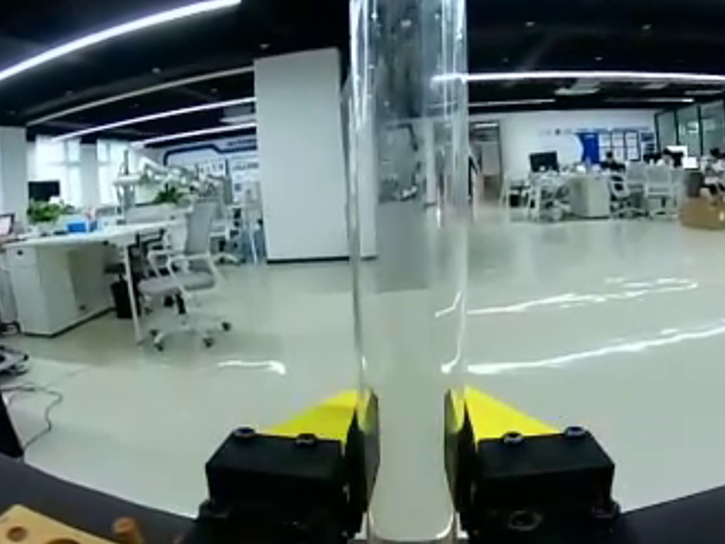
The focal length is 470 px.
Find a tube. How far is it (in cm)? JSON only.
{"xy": [405, 155], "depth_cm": 8.3}
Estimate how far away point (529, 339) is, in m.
2.533
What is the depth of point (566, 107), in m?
5.439
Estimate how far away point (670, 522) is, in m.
0.200
